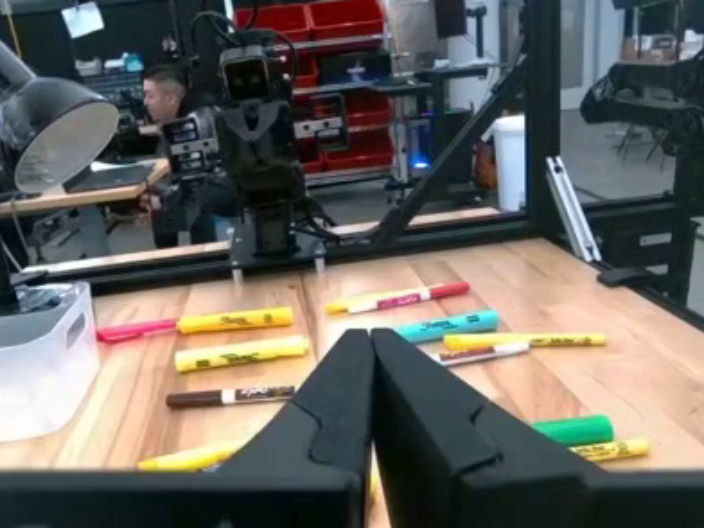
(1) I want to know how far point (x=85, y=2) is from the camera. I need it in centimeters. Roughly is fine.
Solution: About 425 centimeters.
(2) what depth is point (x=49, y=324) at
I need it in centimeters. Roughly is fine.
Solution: About 55 centimeters.
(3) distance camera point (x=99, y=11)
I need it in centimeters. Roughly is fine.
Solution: About 430 centimeters.
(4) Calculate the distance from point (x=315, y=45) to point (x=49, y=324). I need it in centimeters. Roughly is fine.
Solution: About 405 centimeters.
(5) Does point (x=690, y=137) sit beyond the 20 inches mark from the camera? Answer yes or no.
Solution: Yes.
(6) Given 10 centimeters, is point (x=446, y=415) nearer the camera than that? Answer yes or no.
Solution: Yes.
